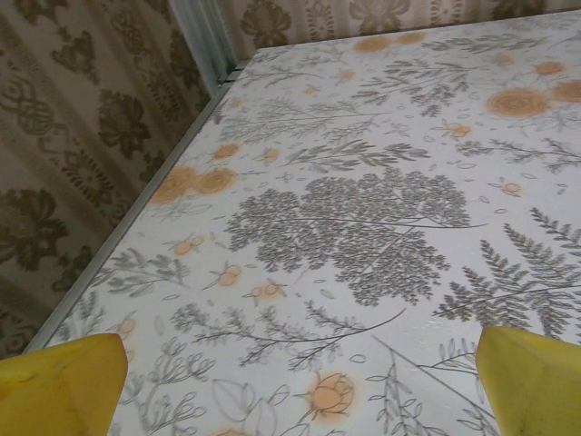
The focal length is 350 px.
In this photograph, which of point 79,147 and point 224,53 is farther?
point 224,53

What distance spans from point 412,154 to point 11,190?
0.30 meters

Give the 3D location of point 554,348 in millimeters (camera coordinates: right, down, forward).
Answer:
(57, 28, 76)

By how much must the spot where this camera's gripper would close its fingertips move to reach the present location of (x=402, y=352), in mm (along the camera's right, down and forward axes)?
(50, 29, 73)

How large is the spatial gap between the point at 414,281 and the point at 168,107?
1.184ft

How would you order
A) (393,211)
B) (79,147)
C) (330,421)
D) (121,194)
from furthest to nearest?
(121,194)
(79,147)
(393,211)
(330,421)

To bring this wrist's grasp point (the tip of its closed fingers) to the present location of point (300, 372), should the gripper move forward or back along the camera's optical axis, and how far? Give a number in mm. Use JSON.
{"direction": "forward", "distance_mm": 78}

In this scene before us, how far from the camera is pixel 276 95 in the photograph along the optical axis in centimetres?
36.4

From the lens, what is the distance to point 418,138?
26.6cm

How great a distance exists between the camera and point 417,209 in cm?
22.1

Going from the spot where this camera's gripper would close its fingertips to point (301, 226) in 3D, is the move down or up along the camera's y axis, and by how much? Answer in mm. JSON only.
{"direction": "up", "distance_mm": 29}

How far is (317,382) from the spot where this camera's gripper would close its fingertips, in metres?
0.09

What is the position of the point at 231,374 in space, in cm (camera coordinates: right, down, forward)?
(-3.1, 7.9, 17.9)

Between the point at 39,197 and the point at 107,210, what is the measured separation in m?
0.07

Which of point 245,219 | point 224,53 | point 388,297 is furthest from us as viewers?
point 224,53

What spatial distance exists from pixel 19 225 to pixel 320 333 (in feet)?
0.83

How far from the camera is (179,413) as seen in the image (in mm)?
172

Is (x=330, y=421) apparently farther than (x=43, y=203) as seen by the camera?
No

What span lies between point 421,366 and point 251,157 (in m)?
0.21

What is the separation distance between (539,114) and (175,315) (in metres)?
0.28

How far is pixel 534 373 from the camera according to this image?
0.239ft

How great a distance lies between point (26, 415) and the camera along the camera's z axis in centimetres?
6.2

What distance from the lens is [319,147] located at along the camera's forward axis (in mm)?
287

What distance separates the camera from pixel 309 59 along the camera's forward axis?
402mm

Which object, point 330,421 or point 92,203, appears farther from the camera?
point 92,203

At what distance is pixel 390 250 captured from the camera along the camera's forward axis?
20.6 cm

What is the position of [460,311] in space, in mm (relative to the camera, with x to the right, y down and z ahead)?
(82, 46, 173)
